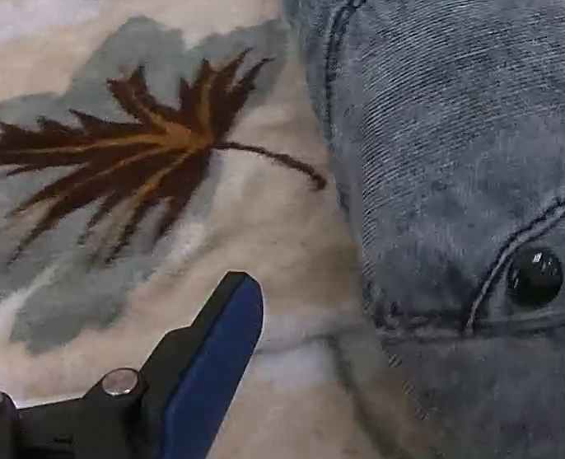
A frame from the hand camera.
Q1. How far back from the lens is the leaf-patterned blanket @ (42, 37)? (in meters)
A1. 0.193 m.

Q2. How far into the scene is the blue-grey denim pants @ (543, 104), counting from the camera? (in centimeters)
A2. 11.1 cm.

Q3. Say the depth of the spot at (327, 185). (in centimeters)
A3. 16.9 cm.

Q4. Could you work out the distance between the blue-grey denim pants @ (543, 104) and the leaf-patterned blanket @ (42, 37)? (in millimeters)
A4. 198 mm.

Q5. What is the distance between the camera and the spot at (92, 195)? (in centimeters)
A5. 16.3 cm.

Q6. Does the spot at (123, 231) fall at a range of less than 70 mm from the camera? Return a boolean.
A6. False

